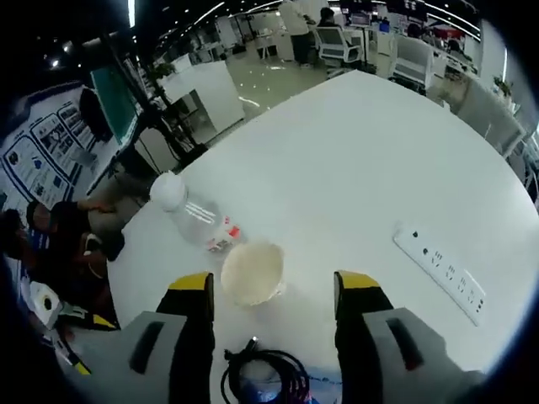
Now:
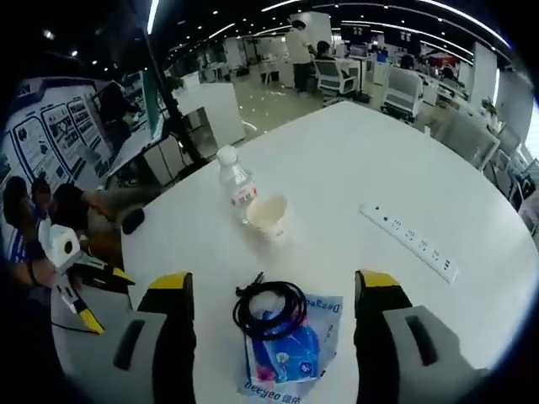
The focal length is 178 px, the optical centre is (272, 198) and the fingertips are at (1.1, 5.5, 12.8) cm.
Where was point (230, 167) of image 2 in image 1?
[180, 210]
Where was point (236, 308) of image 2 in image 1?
[224, 378]
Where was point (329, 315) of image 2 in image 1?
[335, 389]
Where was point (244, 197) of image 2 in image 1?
[216, 246]
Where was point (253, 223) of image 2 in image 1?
[232, 296]
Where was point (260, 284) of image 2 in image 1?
[253, 352]
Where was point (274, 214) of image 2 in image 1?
[263, 280]
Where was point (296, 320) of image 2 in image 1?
[297, 397]
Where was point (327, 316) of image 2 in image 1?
[332, 391]
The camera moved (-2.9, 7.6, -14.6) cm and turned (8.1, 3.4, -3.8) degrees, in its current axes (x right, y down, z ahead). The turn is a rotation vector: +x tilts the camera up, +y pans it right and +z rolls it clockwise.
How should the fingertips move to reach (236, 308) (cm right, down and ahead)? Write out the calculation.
Same point in image 1: (224, 378)
Lens distortion: too large to triangulate
Depth by eye ≈ 26.6 cm
Right of the camera ≈ -6.5 cm
Down from the camera ≈ 19.5 cm
Offset = (right, down, depth) - fingertips = (-6.5, 19.5, 26.6) - (1.1, 5.5, 12.8) = (-7.6, 14.0, 13.8) cm
Between the fingers? no
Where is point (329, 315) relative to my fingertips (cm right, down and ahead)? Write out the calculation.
Same point in image 1: (335, 389)
Lens distortion: too large to triangulate
Depth by eye ≈ 22.4 cm
Right of the camera ≈ 8.9 cm
Down from the camera ≈ 18.3 cm
Offset = (right, down, depth) - fingertips = (8.9, 18.3, 22.4) - (1.1, 5.5, 12.8) = (7.8, 12.8, 9.6) cm
Between the fingers? no
